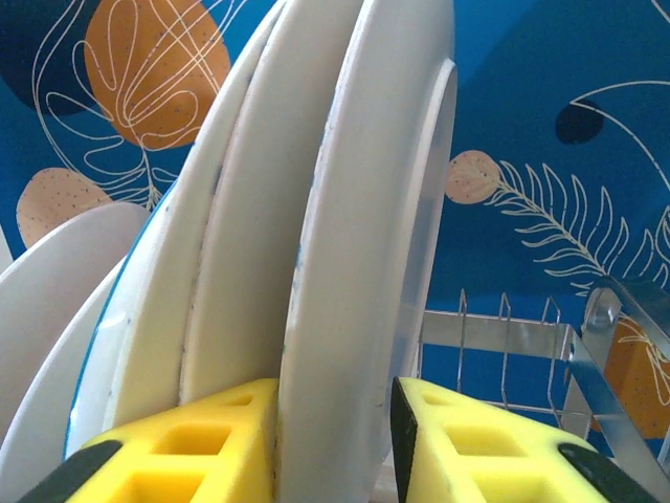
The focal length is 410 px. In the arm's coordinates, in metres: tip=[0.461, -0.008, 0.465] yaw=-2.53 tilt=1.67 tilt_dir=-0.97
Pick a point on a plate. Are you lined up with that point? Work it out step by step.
Plate: pixel (369, 238)
Spot straight below the gripper: (338, 398)
Error right in the picture ≈ 0.007 m
Error up in the picture ≈ 0.005 m
Picture right, in the arm's axes = (cos(yaw), sin(yaw)) = (cos(-2.53), sin(-2.53)) = (-0.819, -0.574)
Picture up, in the arm's axes = (-sin(yaw), cos(yaw)) = (0.574, -0.819)
Move = error right × picture right + error up × picture up = 0.007 × (-0.819, -0.574) + 0.005 × (0.574, -0.819) = (-0.003, -0.008) m
New position = tip + move = (0.461, -0.008) + (-0.003, -0.008) = (0.458, -0.016) m
Distance to move = √((-0.003)² + (-0.008)²) = 0.009 m
Lined up (within 0.02 m)? 0.009 < 0.02, so yes
